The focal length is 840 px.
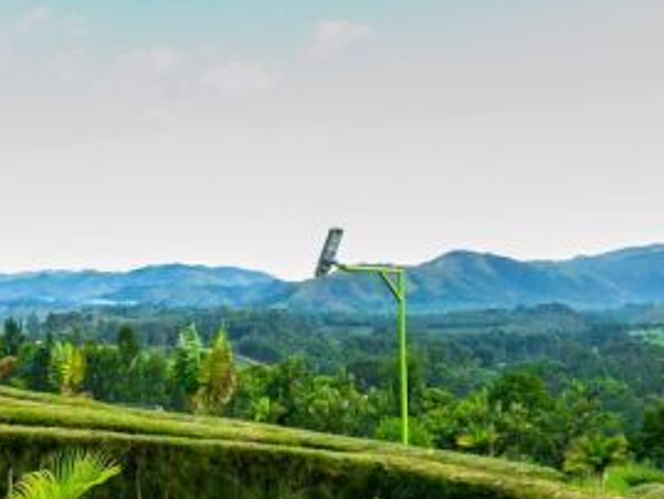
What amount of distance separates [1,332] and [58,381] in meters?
9.42

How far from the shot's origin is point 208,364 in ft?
86.0

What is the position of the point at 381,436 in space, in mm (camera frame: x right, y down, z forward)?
(1519, 5919, 26429)

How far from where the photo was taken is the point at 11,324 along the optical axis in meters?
34.2

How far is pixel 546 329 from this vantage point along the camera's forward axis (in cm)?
7642

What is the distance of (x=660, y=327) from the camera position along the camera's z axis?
3079 inches

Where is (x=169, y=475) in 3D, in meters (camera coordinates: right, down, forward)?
(-1.30, 1.80, 6.46)

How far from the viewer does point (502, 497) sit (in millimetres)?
5568

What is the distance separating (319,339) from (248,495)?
6120 cm

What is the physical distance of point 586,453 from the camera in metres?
27.3

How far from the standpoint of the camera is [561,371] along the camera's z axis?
49695 millimetres

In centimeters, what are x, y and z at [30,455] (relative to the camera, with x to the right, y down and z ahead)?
(-237, 162, 630)

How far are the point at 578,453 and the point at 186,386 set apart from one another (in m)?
13.1

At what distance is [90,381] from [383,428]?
13.9 m

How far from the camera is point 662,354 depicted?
189ft

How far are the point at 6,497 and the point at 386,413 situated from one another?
86.0ft

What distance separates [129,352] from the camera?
33603 mm
